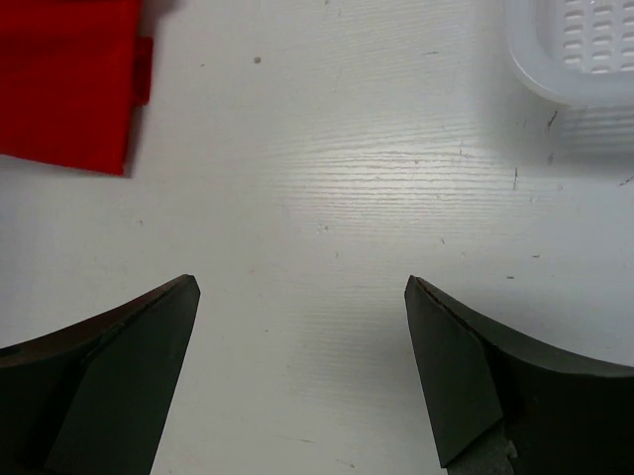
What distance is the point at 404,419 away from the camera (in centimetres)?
29.6

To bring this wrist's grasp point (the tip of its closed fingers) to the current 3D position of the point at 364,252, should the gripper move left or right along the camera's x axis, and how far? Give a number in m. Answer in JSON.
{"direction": "right", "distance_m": 0.043}

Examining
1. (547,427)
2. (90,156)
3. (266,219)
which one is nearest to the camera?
(547,427)

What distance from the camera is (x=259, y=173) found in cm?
33.2

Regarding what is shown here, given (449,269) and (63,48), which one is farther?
(63,48)

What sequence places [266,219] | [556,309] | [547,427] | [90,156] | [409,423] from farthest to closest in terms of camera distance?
[90,156], [266,219], [409,423], [556,309], [547,427]

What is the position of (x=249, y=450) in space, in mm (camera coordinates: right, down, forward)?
(-60, 184, 341)

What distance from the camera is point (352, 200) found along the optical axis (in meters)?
0.306

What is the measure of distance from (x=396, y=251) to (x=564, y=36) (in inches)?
7.08

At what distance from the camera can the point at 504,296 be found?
271mm

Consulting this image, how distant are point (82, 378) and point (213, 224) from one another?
0.279 meters

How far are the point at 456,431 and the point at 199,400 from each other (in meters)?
0.312

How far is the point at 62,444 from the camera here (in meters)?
0.072

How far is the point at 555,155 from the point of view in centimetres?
25.9

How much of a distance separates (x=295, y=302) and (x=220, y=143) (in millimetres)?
155

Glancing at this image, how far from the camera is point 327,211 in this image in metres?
0.313

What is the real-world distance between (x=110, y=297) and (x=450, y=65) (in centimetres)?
37.4

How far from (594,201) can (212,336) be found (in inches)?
12.41

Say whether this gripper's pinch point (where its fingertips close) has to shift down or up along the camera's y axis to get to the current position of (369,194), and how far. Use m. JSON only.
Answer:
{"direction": "up", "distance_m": 0.055}

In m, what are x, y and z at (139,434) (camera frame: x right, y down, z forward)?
(-0.047, 0.051, 0.102)

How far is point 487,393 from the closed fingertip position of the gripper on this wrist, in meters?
0.082

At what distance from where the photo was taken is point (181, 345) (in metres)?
0.135

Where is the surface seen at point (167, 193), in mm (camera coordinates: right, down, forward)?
(-141, -47, 364)

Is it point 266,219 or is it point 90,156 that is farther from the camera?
point 90,156

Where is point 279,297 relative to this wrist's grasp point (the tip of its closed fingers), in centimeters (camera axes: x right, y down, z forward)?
(-2.5, 2.9, 17.9)

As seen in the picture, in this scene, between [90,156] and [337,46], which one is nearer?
[337,46]

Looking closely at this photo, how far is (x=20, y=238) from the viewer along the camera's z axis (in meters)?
0.432
